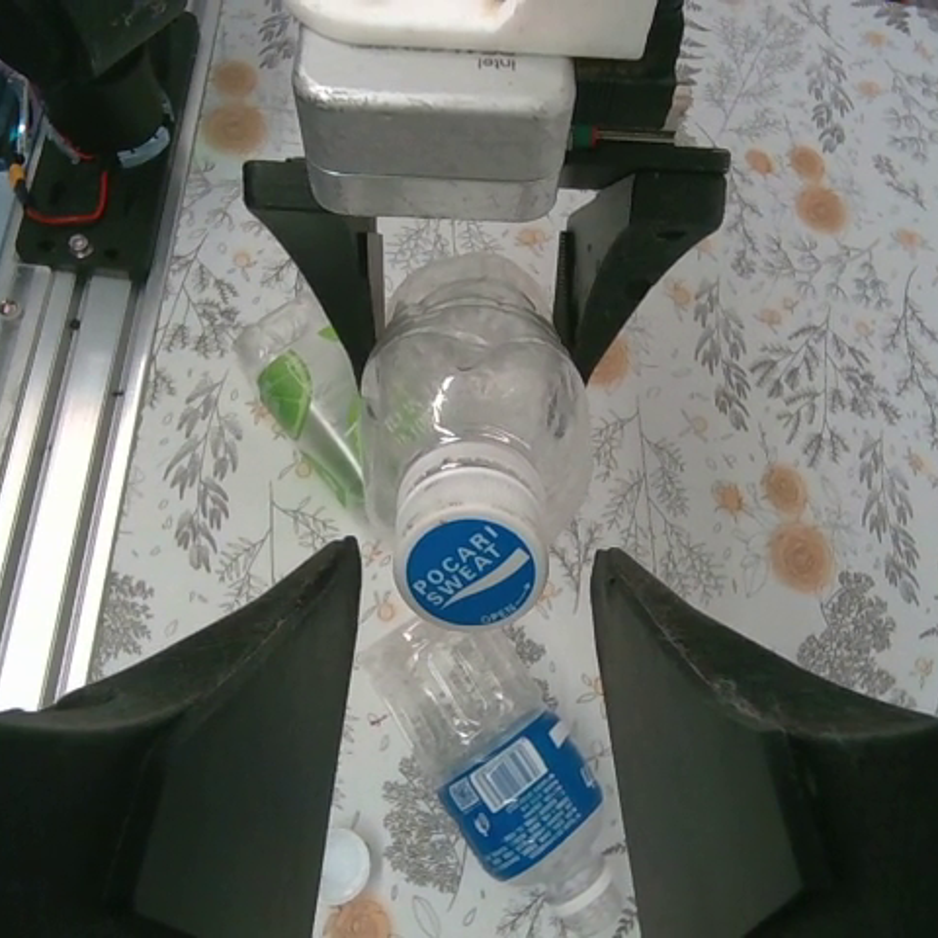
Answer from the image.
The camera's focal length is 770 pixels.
Does forward motion of 2cm put the gripper's fingertips on the far side of the point level with the white cap at (346, 860)?
Answer:
yes
Is the gripper to the left or right of the white cap at (346, 860) in the image?
Answer:
right
The white cap at (346, 860) is fixed in place. Closer to the camera or farther from it: which way does the bottle cap at (471, 555) have to go to reach it?
Answer:
farther
If the bottle cap at (471, 555) were slid to the white cap at (346, 860), which way would it move in the image, down or up?
Answer:
down
